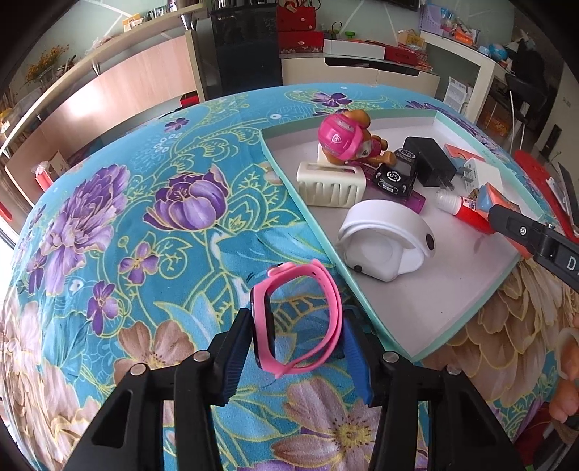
Point <357, 409> is at a depth of 10.2 cm.
The distance between the camera and point <464, 246> comes out to 15.2 cm.
Looking through the camera, point <209, 267> is about 15.3 cm away.
Point <364, 227> lies at roughly 11.9 cm from the camera.
The distance from the camera to point <330, 437> is 9.3 cm.
Between point <378, 148> and point <405, 296>, the more distant from the lens is point <378, 148>.
